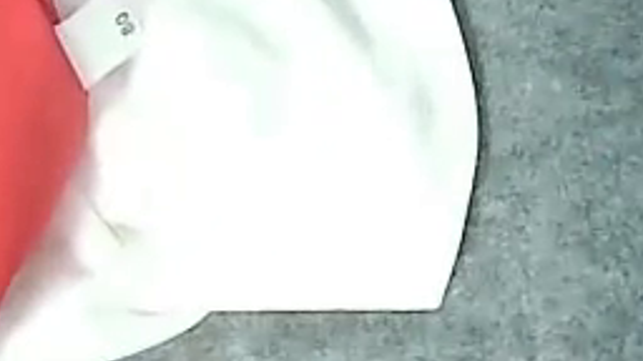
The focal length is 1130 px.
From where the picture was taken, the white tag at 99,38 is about 20.9 cm away.
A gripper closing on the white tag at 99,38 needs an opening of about 1.6 cm.
